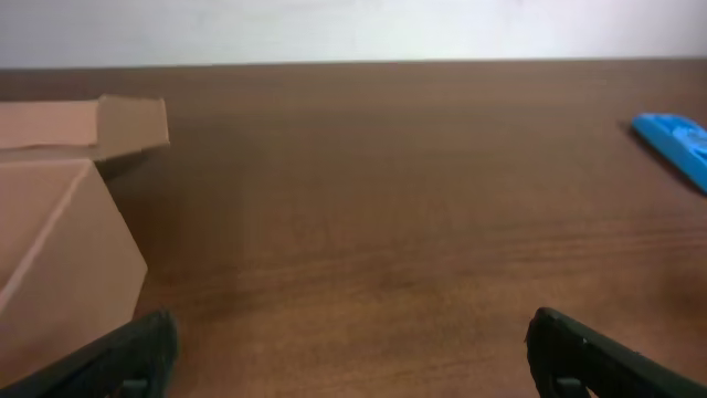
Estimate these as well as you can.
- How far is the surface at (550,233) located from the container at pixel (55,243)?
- roughly 35.5 centimeters
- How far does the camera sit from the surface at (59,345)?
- 16.5 centimeters, roughly.
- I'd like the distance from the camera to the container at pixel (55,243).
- About 16.6 centimeters from the camera.
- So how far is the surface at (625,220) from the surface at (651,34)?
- That's roughly 53.6 centimeters.
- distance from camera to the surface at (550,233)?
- I'd say 32.3 centimeters.
